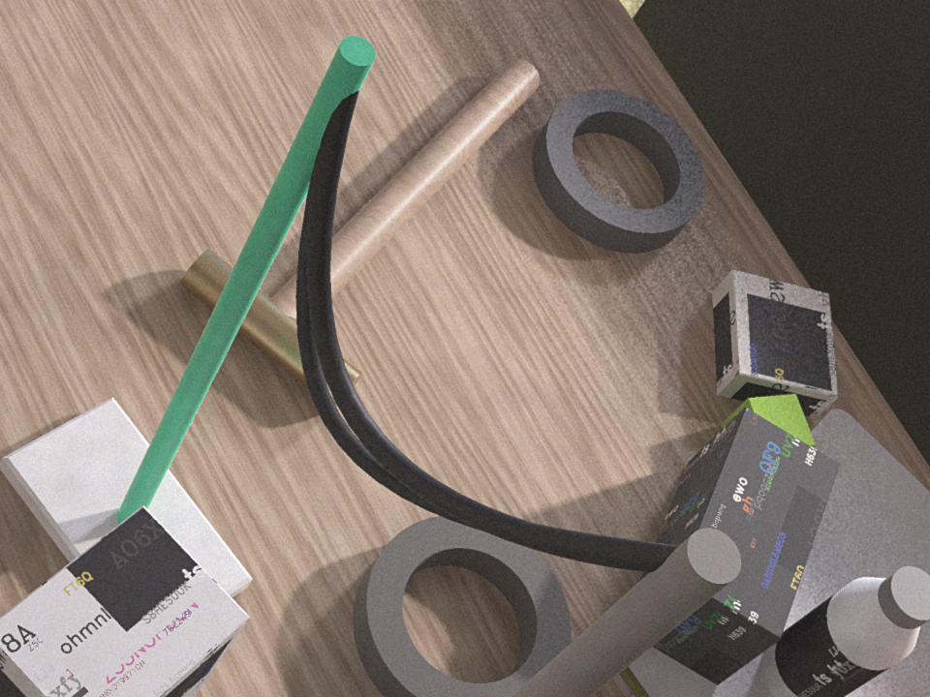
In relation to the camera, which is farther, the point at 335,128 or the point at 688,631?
the point at 688,631

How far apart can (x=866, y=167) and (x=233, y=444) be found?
82.4cm

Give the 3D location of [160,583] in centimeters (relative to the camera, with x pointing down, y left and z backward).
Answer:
(9.7, 12.6, -74.6)

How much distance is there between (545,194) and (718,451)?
216 millimetres

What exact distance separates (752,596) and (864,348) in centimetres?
76.3

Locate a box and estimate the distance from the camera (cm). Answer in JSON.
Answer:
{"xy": [767, 528], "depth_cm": 98.1}

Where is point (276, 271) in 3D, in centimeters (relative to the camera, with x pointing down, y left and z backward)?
(-4.5, 10.9, -104.0)

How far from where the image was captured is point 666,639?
3.254 feet

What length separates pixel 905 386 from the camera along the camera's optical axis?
5.398 feet

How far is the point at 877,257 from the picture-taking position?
1627mm

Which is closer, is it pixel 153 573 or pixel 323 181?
pixel 323 181

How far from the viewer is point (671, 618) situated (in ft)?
2.00

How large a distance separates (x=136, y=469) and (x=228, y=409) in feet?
0.24

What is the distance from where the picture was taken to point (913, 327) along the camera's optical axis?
63.63 inches

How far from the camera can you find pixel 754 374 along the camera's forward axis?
1.09m

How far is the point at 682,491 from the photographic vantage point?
1047 millimetres

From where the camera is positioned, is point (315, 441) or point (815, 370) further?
point (815, 370)

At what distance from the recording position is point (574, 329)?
1.10 metres
